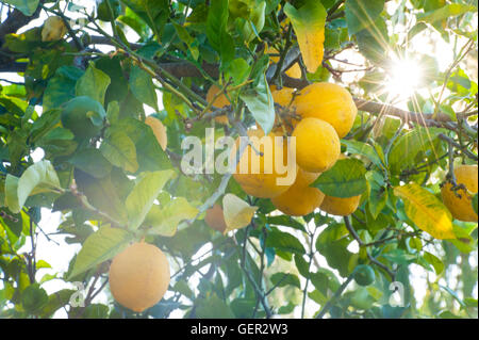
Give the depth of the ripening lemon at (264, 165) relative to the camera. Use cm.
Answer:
82.1 cm
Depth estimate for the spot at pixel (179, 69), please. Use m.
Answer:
1.056 m
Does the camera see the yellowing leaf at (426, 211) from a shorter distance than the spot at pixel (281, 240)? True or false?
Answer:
true
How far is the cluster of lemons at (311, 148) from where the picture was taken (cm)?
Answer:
80.1 cm
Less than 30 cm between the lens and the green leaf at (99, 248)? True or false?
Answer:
false
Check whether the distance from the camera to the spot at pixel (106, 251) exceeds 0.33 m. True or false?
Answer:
true
